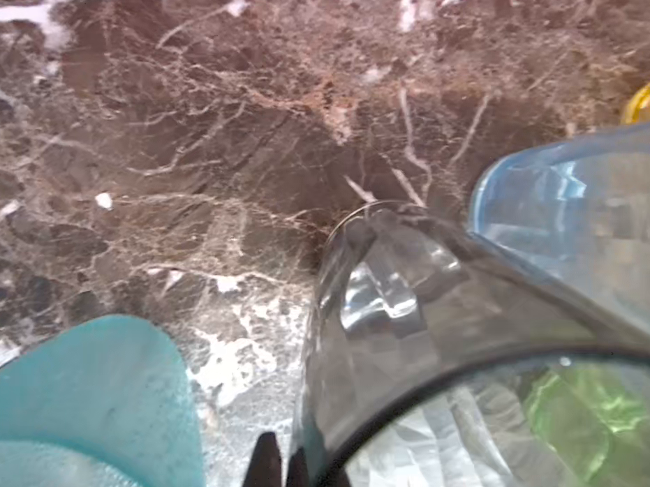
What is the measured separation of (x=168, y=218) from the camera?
194 millimetres

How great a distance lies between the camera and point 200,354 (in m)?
0.205

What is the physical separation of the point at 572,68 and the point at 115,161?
0.215 m

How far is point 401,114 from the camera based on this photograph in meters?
0.212

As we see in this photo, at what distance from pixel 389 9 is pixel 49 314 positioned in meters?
0.190

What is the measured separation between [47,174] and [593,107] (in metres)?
0.251

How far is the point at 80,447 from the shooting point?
9.2 centimetres

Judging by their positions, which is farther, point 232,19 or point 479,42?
point 479,42

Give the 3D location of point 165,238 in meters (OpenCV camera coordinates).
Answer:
(-0.068, -0.003, 0.195)

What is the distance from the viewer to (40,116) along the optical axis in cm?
17.7

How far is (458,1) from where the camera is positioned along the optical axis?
211mm

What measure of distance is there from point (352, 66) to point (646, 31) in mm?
153

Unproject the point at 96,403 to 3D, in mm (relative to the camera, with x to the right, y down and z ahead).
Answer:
(-53, 34, 109)

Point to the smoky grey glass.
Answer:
[362, 305]

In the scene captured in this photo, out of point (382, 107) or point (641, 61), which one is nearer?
point (382, 107)

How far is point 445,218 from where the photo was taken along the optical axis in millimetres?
222

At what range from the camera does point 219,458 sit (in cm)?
21.3
